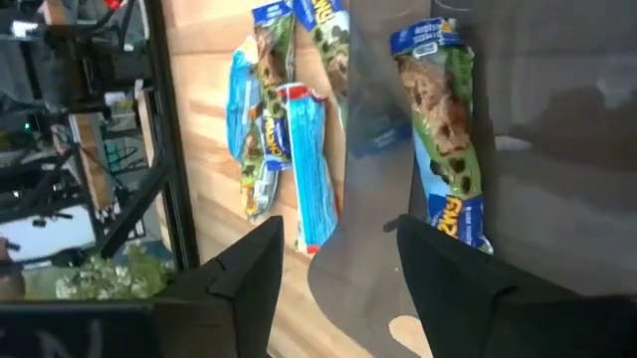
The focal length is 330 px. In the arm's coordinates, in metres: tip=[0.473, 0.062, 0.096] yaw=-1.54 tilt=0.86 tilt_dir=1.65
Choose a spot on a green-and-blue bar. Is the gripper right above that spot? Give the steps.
Green-and-blue bar: pixel (449, 129)
Where the gripper would land: (456, 176)
Offset right in the image ≈ -0.007 m
Offset up in the image ≈ 0.021 m
Image right, in the arm's axes = (cos(yaw), sin(yaw)) = (cos(-1.54), sin(-1.54)) = (0.031, -1.000)
Image up, in the arm's axes = (-sin(yaw), cos(yaw)) = (1.000, 0.031)
Move = offset right × image right + offset up × image up = -0.007 × (0.031, -1.000) + 0.021 × (1.000, 0.031) = (0.021, 0.008) m
New position = tip + move = (0.473, 0.062) + (0.021, 0.008) = (0.494, 0.070) m
Length of the move = √(0.021² + 0.008²) = 0.022 m
Lined up (within 0.02 m)? 0.022 ≥ 0.02, so no
